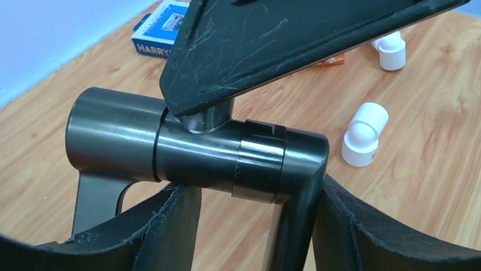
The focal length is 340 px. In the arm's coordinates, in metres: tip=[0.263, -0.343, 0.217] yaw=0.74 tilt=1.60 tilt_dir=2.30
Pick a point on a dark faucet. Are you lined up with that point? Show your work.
Dark faucet: at (217, 151)
Going straight down, the gripper lands at: (254, 173)
Offset right in the picture ≈ -0.007 m
Offset up in the picture ≈ -0.015 m (as if seen from straight overhead; perspective puts the point's pixel above the landing spot)
Picture right, in the arm's axes = (cos(yaw), sin(yaw)) = (cos(0.74), sin(0.74)) = (0.738, 0.674)
Picture up, in the arm's axes = (-sin(yaw), cos(yaw)) = (-0.674, 0.738)
Move = offset right * picture right + offset up * picture up = -0.007 * (0.738, 0.674) + (-0.015) * (-0.674, 0.738) = (0.005, -0.016) m
New position = tip + move = (0.263, -0.343) + (0.005, -0.016) = (0.268, -0.359) m
Distance to move = sqrt(0.005^2 + (-0.016)^2) = 0.017 m
Lined up (within 0.02 m)? 0.017 < 0.02, so yes
